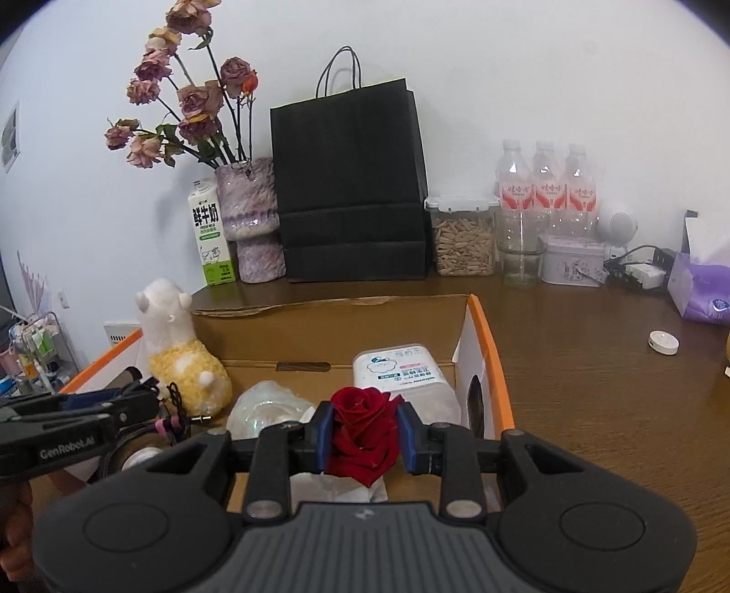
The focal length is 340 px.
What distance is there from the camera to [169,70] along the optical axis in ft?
1.212

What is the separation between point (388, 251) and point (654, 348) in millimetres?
412

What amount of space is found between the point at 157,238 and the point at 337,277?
610mm

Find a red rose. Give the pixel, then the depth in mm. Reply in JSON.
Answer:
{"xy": [364, 436], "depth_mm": 130}

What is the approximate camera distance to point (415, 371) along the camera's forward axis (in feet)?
0.761

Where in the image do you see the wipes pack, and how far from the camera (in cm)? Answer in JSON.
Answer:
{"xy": [402, 374], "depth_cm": 23.0}

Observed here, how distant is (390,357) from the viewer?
0.834 ft

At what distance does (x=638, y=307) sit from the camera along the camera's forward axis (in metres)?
0.361

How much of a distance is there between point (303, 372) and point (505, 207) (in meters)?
0.409

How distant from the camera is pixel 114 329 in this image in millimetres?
1056

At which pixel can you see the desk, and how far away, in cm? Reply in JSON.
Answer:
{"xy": [593, 388], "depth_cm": 24.6}

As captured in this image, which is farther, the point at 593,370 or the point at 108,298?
the point at 108,298

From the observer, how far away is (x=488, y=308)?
1.371 ft

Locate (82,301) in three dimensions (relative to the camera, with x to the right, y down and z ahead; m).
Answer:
(-1.207, -0.118, 1.073)

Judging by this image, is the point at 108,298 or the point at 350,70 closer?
the point at 350,70

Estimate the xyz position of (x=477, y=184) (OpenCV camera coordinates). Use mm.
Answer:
(203, -262, 553)

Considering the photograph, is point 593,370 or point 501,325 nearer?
point 593,370

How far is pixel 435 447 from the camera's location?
9.3 cm

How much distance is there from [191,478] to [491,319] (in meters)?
0.380

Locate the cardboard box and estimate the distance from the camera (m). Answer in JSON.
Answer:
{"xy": [484, 347], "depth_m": 0.205}

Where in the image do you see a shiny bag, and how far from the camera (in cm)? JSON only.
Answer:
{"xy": [265, 411], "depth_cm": 19.0}

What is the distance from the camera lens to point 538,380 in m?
0.273
